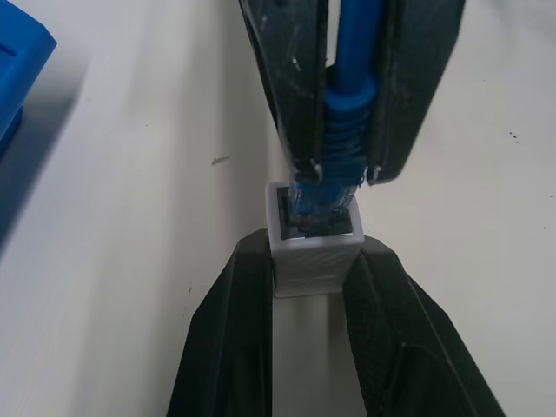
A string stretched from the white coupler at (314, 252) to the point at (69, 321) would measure 0.073 m.
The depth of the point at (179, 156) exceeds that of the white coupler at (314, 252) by 0.047 m.
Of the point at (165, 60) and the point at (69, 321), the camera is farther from the point at (165, 60).
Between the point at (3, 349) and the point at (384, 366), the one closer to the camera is the point at (384, 366).
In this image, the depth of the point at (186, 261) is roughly 0.104 m.
